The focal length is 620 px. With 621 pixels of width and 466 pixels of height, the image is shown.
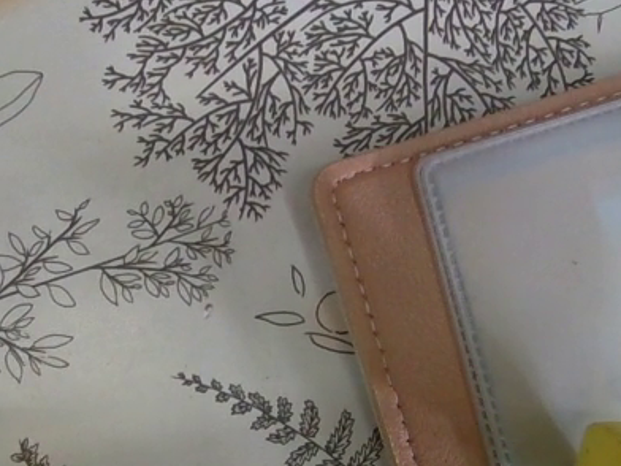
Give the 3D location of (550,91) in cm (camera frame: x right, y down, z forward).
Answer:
(4.1, -2.4, 10.9)

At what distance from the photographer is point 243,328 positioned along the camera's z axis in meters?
0.101

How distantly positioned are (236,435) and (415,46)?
0.072 m

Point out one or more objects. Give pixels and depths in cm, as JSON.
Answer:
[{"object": "card holder", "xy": [377, 328], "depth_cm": 10.3}]

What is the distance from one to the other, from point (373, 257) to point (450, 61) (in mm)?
36

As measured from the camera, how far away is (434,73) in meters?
0.107

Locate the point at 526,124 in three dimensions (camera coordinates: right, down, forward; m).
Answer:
(0.036, -0.018, 0.107)

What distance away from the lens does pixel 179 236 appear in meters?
0.101

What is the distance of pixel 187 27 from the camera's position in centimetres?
10.3

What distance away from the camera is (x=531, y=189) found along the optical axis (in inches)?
4.20

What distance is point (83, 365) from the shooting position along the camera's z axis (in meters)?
0.098

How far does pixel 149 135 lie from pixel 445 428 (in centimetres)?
6.8

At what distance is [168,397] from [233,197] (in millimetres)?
35

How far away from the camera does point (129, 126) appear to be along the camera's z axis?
101mm

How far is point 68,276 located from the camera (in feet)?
0.324
